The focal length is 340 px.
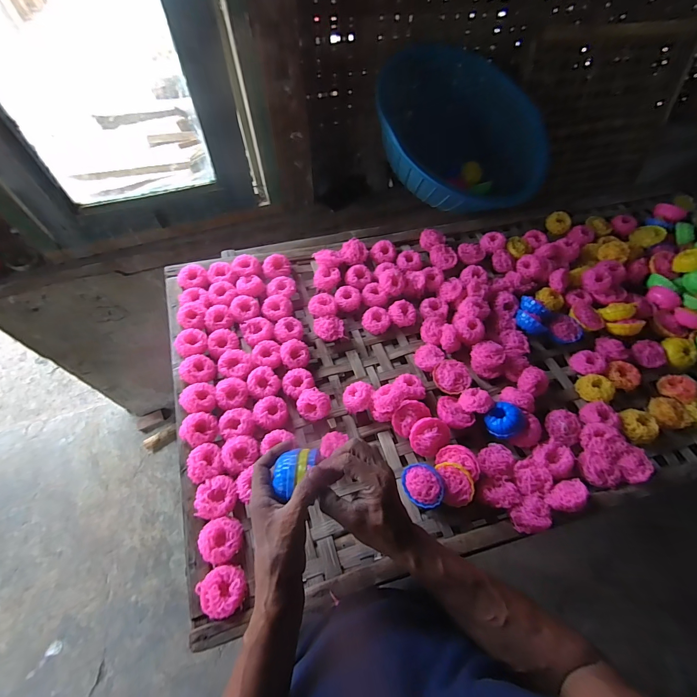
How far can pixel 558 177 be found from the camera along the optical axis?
1.099 metres

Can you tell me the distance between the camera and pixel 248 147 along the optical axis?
0.810 m

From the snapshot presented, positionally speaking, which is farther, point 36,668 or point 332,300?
point 36,668

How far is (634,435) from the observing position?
20.26 inches

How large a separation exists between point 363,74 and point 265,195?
36.3 centimetres

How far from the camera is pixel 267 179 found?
84.1cm

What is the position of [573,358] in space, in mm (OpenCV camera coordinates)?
(399, 17, 599)

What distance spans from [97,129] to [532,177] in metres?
1.587

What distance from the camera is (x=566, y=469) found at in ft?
1.591

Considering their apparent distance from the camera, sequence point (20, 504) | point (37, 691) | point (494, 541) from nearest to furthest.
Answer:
point (494, 541) < point (37, 691) < point (20, 504)

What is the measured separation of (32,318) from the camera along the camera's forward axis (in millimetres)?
887

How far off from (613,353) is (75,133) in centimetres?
182.3

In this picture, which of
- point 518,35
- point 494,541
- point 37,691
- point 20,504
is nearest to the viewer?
point 494,541

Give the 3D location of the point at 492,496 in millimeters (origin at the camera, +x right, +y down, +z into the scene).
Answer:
(198, 203, 463)

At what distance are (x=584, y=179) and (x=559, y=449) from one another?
1.049 m

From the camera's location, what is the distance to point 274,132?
76.0 cm

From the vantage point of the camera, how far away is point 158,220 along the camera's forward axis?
811 mm

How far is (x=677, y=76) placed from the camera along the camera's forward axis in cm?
102.8

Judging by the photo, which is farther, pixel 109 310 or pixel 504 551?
pixel 504 551

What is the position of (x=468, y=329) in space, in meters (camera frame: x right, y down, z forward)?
(0.211, -0.033, 0.596)

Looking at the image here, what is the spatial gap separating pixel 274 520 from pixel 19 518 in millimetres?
1508

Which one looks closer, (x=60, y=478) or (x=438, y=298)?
(x=438, y=298)

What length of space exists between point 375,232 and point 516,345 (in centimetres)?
39.4
